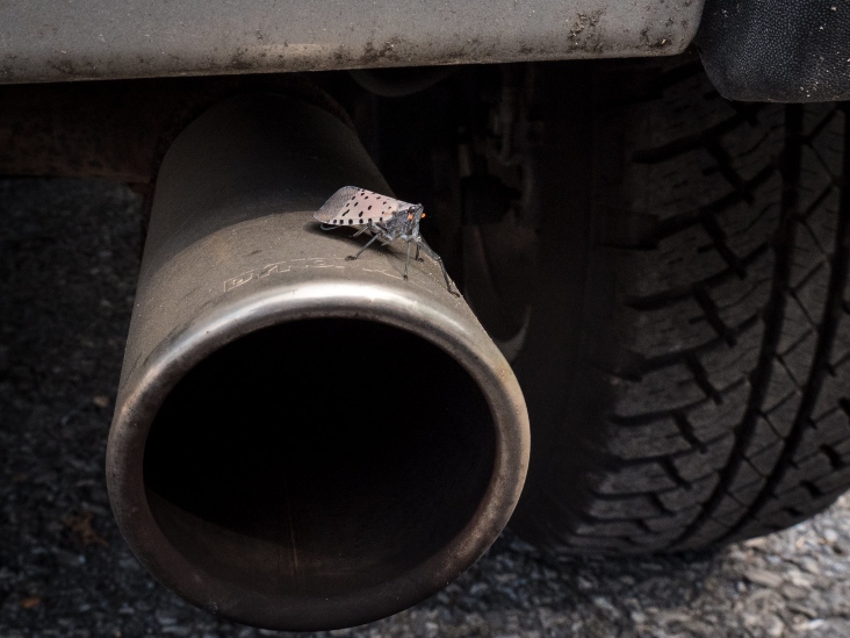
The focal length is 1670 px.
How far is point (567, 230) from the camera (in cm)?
48.2
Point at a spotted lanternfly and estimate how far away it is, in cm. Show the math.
Location: (379, 222)
Edge pixels: (329, 198), (456, 293)
Apparent size = sqrt((456 - 329)^2 + (293 - 198)^2) = 159 px
Physical size ≈ 3.4 cm
Depth = focal length * physical size / apparent size = 1670 * 3.4 / 159 = 35.7 cm
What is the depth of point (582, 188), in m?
0.469
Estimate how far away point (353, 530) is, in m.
0.382
